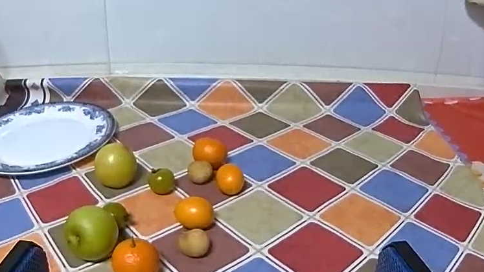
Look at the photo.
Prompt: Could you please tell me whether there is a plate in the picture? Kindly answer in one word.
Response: Yes

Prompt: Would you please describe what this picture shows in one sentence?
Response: Green, orange and brownish round fruits lie on a colourful diamond-patterned surface beside a white plate with a blue patterned rim, with dark gripper tips at the bottom edge and a pale wall behind.

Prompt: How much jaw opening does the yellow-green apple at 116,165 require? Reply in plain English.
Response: About 0.051 meters across.

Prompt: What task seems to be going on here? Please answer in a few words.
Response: Picking up or sorting fruit

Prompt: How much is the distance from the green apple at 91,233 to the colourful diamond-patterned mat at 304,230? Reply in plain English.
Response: Close to 0.204 meters.

